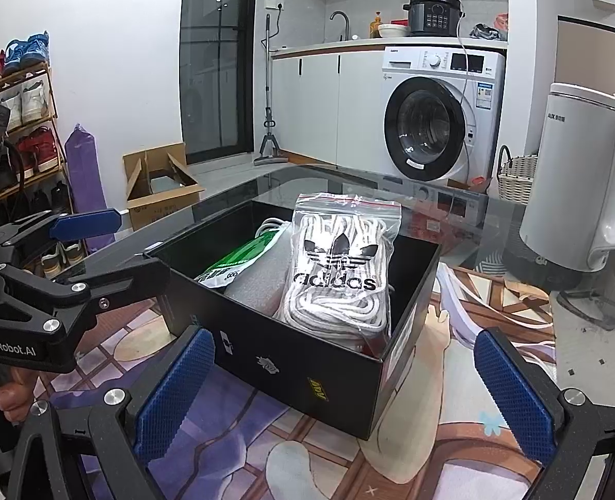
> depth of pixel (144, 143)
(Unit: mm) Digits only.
1366
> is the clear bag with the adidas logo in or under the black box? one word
In
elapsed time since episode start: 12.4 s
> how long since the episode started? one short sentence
It's been 12.4 s since the episode started.
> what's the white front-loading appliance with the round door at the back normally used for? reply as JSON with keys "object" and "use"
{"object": "washing machine", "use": "washing clothes"}
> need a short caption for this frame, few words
Black box of packaged items on table
